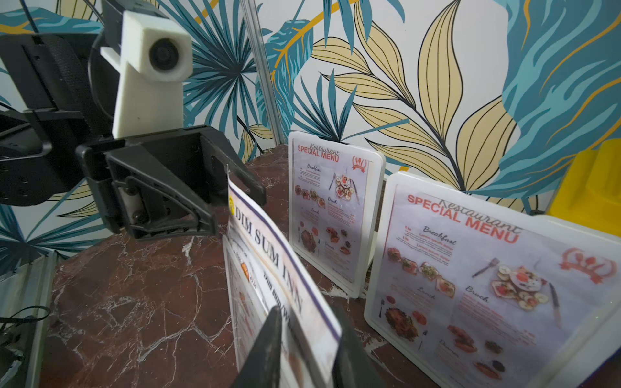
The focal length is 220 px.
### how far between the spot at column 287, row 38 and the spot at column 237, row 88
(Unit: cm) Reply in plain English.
It's about 23 cm.

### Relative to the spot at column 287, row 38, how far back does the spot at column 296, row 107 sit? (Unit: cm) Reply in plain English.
Approximately 11 cm.

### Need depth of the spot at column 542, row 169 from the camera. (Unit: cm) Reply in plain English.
I'd estimate 37 cm.

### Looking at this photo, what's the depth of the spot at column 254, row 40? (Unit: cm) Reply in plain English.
Its depth is about 73 cm.

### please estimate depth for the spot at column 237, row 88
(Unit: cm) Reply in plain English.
Depth: 75 cm.

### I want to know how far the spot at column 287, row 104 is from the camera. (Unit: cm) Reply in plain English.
Close to 79 cm.

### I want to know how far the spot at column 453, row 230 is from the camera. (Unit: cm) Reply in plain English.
It's roughly 19 cm from the lens.

